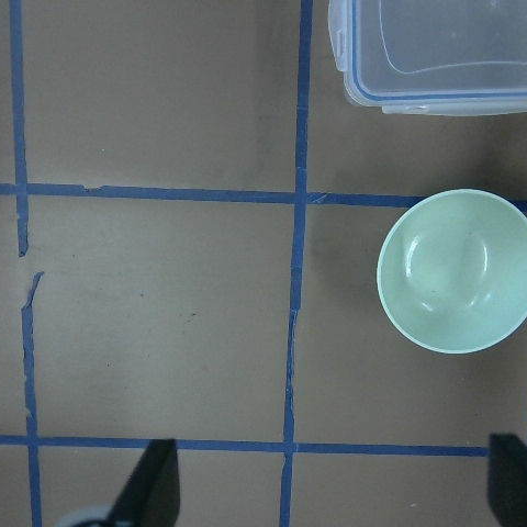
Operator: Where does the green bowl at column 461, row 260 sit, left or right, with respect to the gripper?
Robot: That's right.
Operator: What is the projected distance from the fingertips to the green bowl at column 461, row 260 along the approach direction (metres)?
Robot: 0.308 metres along the approach axis.
